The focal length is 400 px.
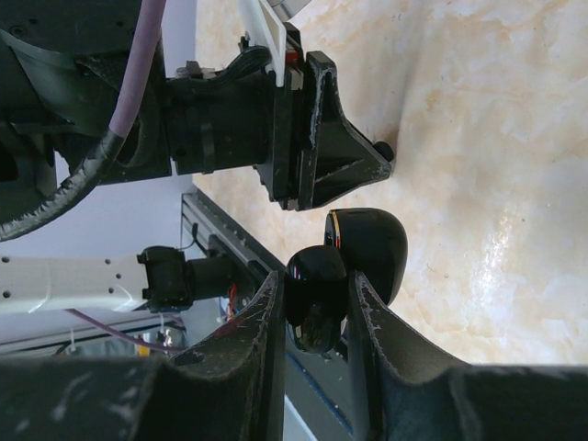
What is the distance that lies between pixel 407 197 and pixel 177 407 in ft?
0.93

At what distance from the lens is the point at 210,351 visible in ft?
0.24

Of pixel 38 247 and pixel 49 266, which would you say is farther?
pixel 38 247

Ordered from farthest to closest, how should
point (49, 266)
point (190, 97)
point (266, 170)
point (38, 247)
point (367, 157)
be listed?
point (38, 247), point (49, 266), point (367, 157), point (266, 170), point (190, 97)

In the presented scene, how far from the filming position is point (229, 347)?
0.08 meters

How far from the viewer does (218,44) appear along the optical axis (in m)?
0.63

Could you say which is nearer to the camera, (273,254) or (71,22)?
(71,22)

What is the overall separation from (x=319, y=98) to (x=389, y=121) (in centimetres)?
10.6

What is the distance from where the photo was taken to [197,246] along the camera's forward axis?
0.79m

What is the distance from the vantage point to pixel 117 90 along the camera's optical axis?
16.1cm

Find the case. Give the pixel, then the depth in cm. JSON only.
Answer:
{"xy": [372, 241], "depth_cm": 15.0}

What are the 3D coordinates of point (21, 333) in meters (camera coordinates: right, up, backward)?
(-0.527, -0.221, -0.818)

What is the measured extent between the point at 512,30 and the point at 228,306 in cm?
53.9

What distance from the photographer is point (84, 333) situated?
0.86 meters

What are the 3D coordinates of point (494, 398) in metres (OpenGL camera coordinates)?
(0.016, -0.015, -0.031)

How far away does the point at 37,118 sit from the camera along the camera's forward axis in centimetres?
18.1

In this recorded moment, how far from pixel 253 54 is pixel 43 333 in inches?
33.11

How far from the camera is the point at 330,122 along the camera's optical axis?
245mm
